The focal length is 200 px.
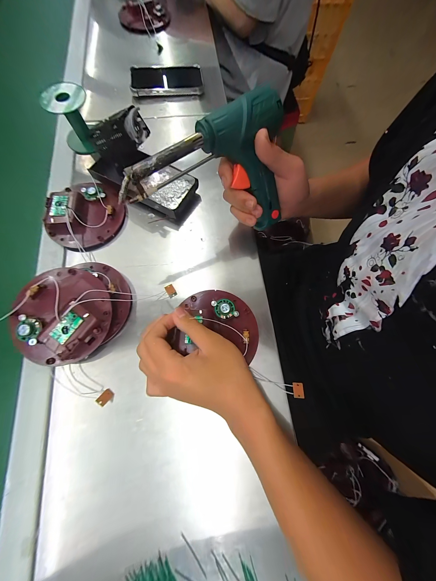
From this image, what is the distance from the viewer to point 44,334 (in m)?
0.232

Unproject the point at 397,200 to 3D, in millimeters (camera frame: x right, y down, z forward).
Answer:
(178, -89, 195)

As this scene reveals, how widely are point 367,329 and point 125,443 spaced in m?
0.315

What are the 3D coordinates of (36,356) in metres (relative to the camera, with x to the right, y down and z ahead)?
(-0.221, 0.081, 0.240)

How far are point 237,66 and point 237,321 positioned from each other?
82.8 cm

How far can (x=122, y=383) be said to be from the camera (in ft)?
0.842

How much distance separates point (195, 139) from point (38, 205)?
1.267m

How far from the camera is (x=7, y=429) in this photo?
417mm

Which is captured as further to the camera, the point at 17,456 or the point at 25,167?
the point at 25,167

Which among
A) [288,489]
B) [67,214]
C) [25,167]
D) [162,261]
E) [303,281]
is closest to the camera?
[288,489]

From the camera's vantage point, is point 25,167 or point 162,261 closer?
point 162,261

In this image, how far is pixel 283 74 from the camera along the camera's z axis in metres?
0.651

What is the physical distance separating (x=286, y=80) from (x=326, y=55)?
81.0cm

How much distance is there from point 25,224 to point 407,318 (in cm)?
146.7

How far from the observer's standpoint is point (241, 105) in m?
0.187

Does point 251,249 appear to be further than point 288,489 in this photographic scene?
Yes

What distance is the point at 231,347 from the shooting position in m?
0.222

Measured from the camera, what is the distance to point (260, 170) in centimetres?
22.8

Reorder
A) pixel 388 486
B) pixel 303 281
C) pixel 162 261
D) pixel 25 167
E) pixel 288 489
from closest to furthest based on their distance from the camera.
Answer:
pixel 288 489 < pixel 303 281 < pixel 162 261 < pixel 388 486 < pixel 25 167

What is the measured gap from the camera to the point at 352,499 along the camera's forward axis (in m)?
0.588

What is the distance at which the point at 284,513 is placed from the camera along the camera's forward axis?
0.572 feet

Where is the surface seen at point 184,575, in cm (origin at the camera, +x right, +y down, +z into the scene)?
(-3.6, 29.9, 20.7)

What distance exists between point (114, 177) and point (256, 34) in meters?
0.611
